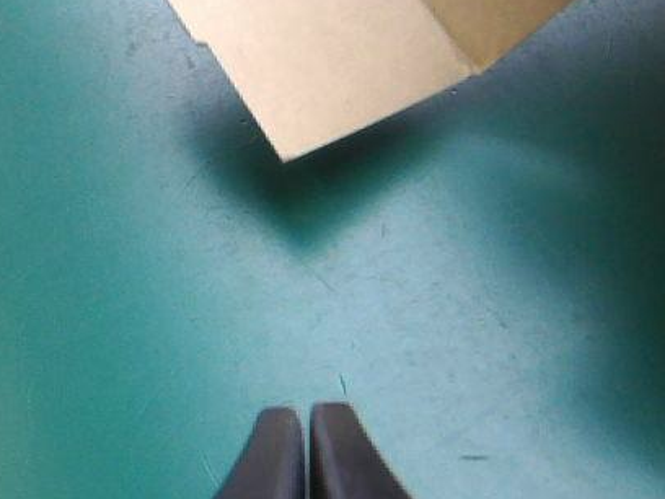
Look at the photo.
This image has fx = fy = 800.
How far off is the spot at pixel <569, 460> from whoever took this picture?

Estimated at 0.272 meters.

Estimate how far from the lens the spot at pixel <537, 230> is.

Maybe 0.324 meters.

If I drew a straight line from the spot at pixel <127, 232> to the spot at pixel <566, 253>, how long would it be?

About 0.178 meters.

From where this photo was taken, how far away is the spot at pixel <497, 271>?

Close to 0.314 meters.

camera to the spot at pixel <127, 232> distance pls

That's 0.338 meters.

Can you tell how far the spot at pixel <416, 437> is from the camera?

0.279 meters from the camera.

